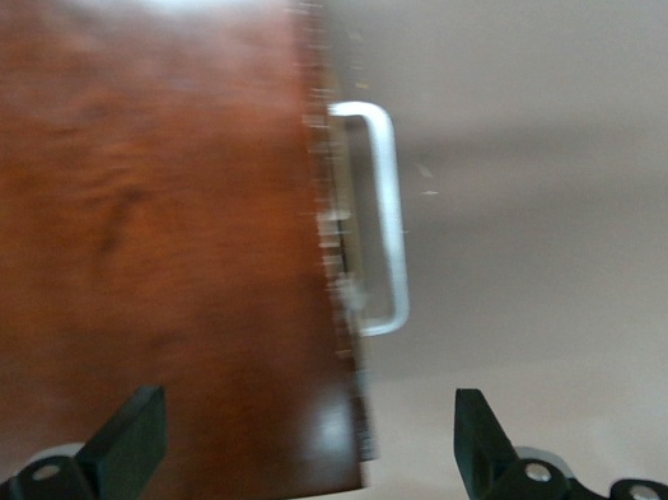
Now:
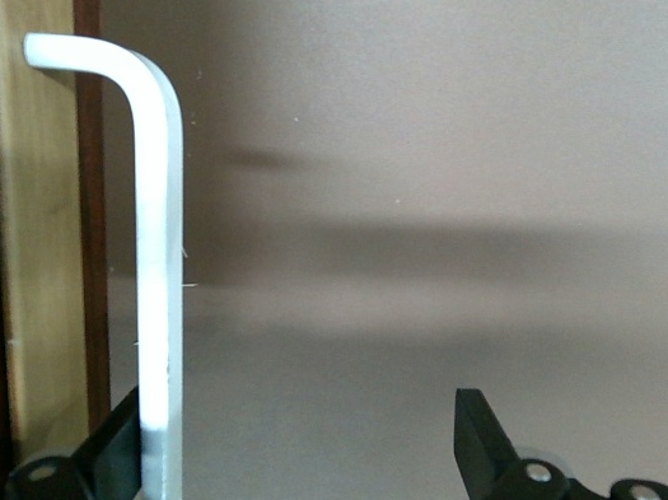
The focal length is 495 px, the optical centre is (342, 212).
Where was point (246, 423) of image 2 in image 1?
[468, 263]
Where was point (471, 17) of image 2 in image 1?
[583, 10]
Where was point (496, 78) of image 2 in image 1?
[599, 42]
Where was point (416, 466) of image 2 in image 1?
[565, 269]
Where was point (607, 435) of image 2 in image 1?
out of view
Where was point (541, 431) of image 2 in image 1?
[633, 236]
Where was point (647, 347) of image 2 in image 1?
out of view
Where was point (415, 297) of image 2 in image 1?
[560, 173]
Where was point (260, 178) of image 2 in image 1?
[470, 121]
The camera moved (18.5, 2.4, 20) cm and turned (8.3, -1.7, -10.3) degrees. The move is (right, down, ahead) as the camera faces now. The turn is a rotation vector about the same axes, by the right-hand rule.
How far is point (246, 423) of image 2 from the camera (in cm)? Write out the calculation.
In image 1: (468, 263)
Lens distortion: small
Without the rotation = (468, 263) rotated by (-8.3, 1.7, 10.3) degrees = (469, 362)
Disparity in x = 469 - 246 = 223 px
Pixels from centre = 469 - 342 = 127 px
Depth = (focal length * move right - pixels from centre * move ahead) / disparity = (495 * 18.5 - 127 * 20) / 223 = (9157.5 - 2540) / 223 = 6617.5 / 223 = 29.7 cm
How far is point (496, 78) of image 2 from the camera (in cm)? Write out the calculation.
In image 1: (599, 42)
Lens distortion: small
Without the rotation = (599, 42) rotated by (-8.3, 1.7, 10.3) degrees = (629, 165)
Disparity in x = 629 - 496 = 133 px
Pixels from centre = 629 - 342 = 287 px
Depth = (focal length * move right - pixels from centre * move ahead) / disparity = (495 * 18.5 - 287 * 20) / 133 = (9157.5 - 5740) / 133 = 3417.5 / 133 = 25.7 cm
